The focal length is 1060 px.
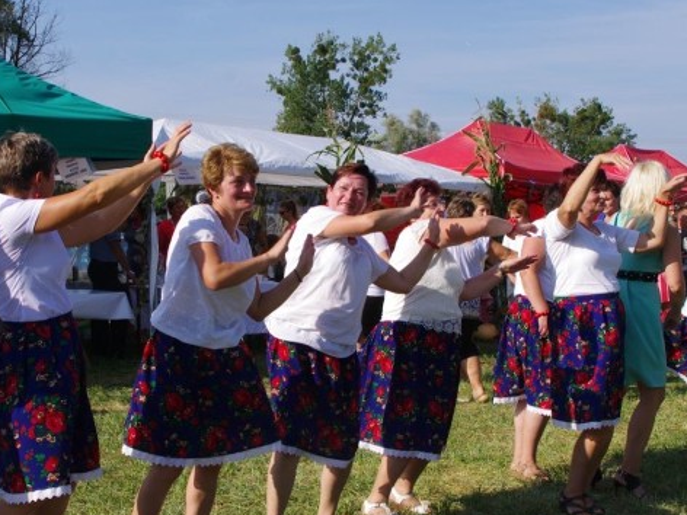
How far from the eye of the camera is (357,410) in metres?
4.38

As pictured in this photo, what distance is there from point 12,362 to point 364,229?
4.35 ft

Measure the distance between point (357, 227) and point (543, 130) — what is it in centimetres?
4035

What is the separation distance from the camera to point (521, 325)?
19.9 ft

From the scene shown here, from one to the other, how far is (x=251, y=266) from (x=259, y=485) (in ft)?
7.27

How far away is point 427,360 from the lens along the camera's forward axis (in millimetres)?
4790

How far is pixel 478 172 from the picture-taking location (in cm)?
1589

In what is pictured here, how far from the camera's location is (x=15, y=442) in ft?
10.7

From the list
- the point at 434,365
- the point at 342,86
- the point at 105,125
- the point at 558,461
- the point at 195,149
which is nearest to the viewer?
the point at 434,365

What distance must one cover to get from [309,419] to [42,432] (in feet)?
4.12

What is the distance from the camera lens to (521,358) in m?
6.16

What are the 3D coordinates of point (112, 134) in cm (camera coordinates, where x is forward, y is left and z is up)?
(964, 212, 113)

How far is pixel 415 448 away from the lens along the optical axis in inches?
187

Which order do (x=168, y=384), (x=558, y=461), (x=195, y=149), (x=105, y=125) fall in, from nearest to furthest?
1. (x=168, y=384)
2. (x=558, y=461)
3. (x=105, y=125)
4. (x=195, y=149)

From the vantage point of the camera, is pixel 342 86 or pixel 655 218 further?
pixel 342 86

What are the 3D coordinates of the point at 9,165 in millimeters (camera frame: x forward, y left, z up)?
(3348, 1072, 297)

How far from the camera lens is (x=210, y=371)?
377 centimetres

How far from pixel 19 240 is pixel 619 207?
3381mm

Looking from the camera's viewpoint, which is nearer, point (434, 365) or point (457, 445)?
point (434, 365)

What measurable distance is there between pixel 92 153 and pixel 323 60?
1345 inches

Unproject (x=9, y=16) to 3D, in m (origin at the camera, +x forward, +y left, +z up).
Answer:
(36.30, 11.61, 8.38)

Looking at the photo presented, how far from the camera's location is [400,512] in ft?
16.6

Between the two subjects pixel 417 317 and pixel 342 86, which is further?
pixel 342 86
